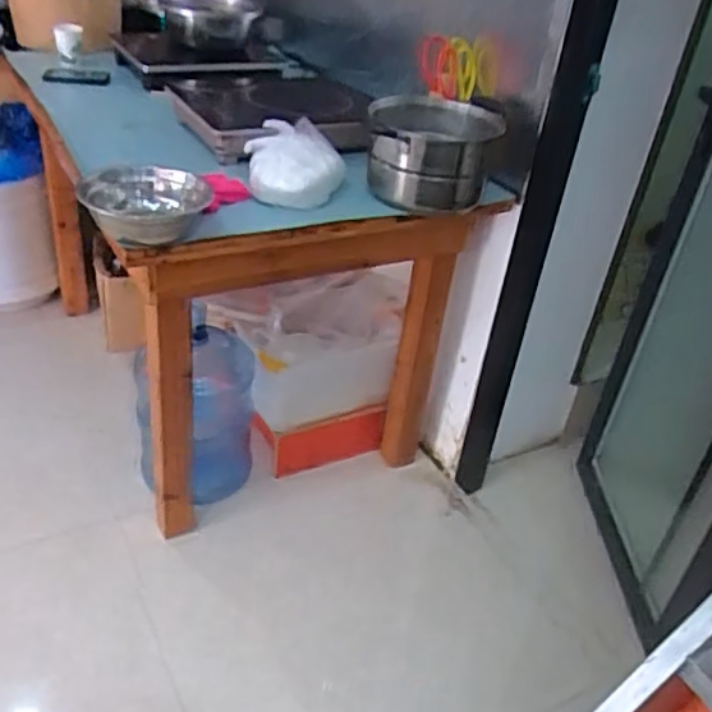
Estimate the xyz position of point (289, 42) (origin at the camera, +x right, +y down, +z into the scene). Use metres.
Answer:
(-0.196, -0.922, 2.195)

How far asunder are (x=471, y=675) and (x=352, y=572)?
348 mm

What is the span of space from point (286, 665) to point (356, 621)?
0.587 ft

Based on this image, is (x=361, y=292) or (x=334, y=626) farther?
(x=361, y=292)

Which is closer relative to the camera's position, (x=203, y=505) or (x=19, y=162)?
(x=203, y=505)

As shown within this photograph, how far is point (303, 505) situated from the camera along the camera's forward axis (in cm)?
183.9

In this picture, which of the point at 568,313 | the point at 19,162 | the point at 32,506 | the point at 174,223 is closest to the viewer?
the point at 174,223

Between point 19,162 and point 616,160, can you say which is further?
point 19,162

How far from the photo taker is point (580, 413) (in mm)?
2100

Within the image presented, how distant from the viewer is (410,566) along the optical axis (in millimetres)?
1757

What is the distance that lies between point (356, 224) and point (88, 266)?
1194mm

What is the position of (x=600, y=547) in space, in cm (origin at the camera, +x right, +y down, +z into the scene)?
(57.1, 44.9, 172.9)

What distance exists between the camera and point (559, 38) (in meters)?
1.49

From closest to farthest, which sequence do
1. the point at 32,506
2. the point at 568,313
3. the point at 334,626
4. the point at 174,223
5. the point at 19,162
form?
1. the point at 174,223
2. the point at 334,626
3. the point at 32,506
4. the point at 568,313
5. the point at 19,162

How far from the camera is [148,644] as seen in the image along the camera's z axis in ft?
4.87

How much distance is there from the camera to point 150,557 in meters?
1.66

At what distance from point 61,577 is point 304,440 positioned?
0.65 meters

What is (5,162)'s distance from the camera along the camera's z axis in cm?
214.3

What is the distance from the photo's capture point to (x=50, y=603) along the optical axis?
1528 mm

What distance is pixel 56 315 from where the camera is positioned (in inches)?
96.49

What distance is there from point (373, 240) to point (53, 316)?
144.1 cm

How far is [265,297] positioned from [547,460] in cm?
91.0

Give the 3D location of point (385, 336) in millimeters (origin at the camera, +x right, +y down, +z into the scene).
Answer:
(71, -46, 1800)
